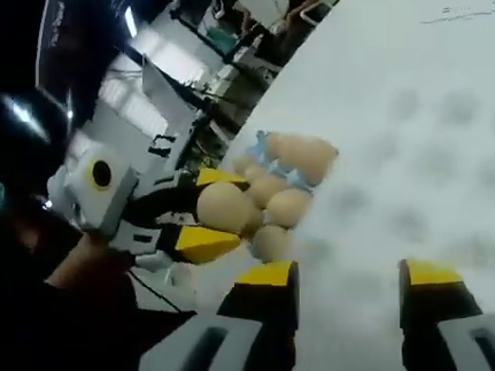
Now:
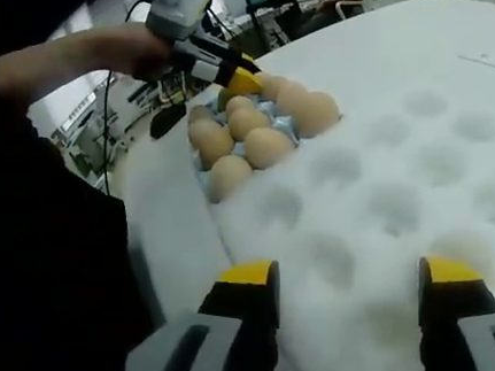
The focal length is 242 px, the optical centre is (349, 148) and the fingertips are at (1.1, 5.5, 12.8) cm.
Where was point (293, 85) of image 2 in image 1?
[288, 137]
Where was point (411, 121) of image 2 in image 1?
[399, 127]
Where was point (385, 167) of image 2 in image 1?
[388, 186]
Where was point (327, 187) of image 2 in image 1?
[347, 224]
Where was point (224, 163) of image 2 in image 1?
[262, 234]
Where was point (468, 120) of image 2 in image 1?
[450, 102]
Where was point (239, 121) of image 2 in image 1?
[258, 193]
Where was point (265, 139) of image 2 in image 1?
[285, 203]
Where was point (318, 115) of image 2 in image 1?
[319, 159]
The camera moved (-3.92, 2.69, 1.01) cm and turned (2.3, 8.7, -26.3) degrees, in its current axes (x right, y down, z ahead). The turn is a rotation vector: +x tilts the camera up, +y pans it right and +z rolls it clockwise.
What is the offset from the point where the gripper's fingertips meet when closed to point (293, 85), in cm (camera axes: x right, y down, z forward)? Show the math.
Match in image 1: (288, 137)
Lens distortion: small
Without the rotation = (288, 137) rotated by (-2.3, -8.7, 26.3) degrees = (258, 110)
Shift in x = 258 - 293 = -35 px
Pixels from centre = 258 - 349 = -91 px
Depth = (focal length × move right - pixels from centre × move ahead) / shift = (242 × (-3.92) - (-91) × 1.01) / (-35) = (-948.64 - (-91.91)) / (-35) = -856.73 / (-35) = 24.5 cm
Right of the camera ≈ -5.9 cm
Down from the camera ≈ -6.6 cm
From the fingertips = (right, down, depth) - fingertips = (-5.9, -6.6, 24.5) - (1.1, 5.5, 12.8) = (-7.0, -12.1, 11.7) cm
Between the fingers? no
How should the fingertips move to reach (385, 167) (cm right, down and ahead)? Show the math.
Match in image 1: (388, 186)
Lens distortion: small
Without the rotation = (388, 186) rotated by (-2.3, -8.7, 26.3) degrees = (329, 201)
Shift in x = 329 - 385 = -56 px
Pixels from centre = 329 - 349 = -20 px
Depth = (focal length × move right - pixels from centre × move ahead) / shift = (242 × (-3.92) - (-20) × 1.01) / (-56) = (-948.64 - (-20.2)) / (-56) = -928.44 / (-56) = 16.6 cm
Right of the camera = (x - centre x) × depth / focal length = (385 - 349) × 16.6 / 242 = 2.5 cm
Down from the camera = (y - centre y) × depth / focal length = (167 - 148) × 16.6 / 242 = 1.3 cm
From the fingertips = (right, down, depth) - fingertips = (2.5, 1.3, 16.6) - (1.1, 5.5, 12.8) = (1.4, -4.2, 3.8) cm
Between the fingers? no
